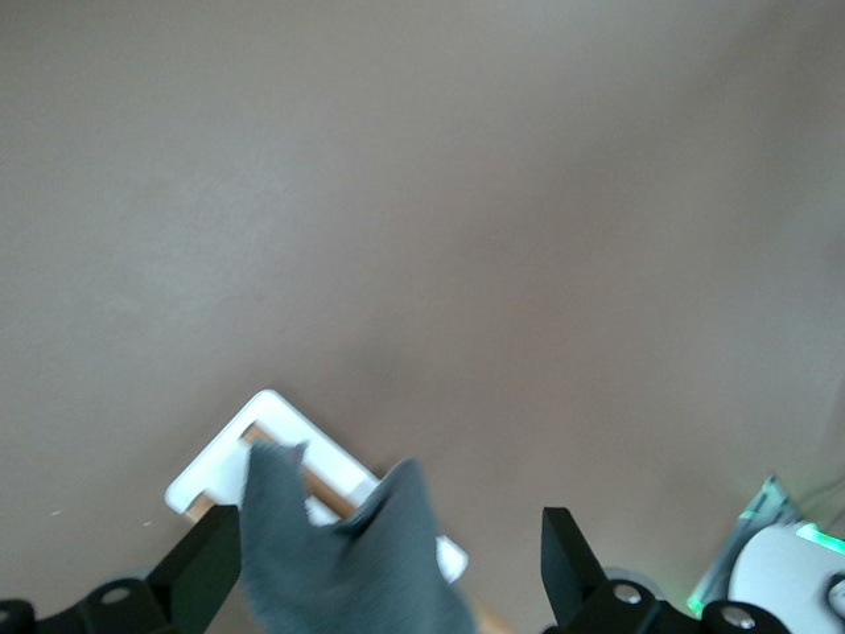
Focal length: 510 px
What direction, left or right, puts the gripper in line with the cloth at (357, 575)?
left
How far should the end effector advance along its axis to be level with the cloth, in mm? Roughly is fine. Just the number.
101
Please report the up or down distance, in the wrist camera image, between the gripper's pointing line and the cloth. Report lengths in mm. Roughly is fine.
down: 82
